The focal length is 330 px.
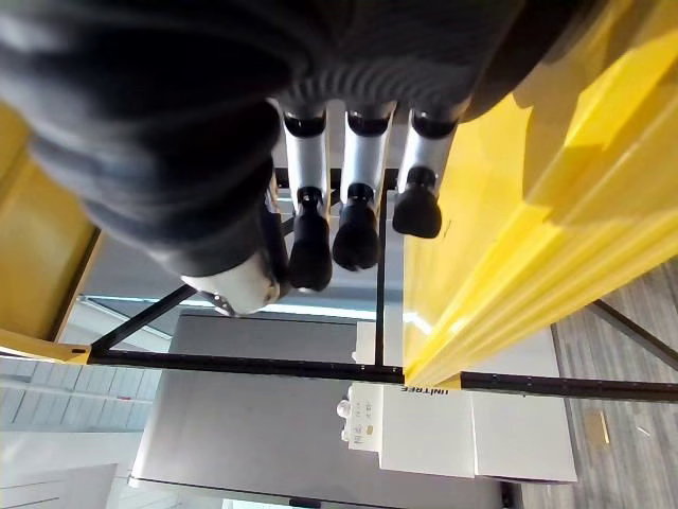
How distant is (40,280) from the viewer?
1.760 ft

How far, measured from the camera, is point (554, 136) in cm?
10.6

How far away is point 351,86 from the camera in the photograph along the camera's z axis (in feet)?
0.267

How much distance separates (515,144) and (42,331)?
68.8cm

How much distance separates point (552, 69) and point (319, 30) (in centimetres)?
9.5

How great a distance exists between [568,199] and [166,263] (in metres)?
0.119

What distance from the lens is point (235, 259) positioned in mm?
78

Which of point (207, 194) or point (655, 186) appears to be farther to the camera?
point (655, 186)

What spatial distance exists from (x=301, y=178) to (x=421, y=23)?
7.5cm

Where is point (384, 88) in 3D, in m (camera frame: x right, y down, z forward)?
(0.015, -0.044, 0.082)

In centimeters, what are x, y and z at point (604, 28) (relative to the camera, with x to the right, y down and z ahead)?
(7.2, -6.2, 8.4)

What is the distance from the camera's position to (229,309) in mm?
120

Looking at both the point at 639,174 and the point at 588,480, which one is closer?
the point at 639,174

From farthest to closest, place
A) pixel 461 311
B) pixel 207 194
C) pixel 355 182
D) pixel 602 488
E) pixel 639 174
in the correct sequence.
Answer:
pixel 602 488 > pixel 461 311 > pixel 355 182 > pixel 639 174 > pixel 207 194

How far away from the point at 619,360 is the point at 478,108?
4.183 ft

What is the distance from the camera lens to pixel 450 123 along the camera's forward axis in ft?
0.324

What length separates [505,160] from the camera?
0.148 m

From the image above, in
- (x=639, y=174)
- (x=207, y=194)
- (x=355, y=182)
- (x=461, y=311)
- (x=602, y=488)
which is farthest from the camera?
(x=602, y=488)

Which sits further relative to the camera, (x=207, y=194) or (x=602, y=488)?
(x=602, y=488)

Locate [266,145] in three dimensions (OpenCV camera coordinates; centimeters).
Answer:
(-1.1, -2.5, 6.6)

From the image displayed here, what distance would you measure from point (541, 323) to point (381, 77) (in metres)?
0.163

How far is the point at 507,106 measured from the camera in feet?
0.486

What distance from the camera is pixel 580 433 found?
1193mm
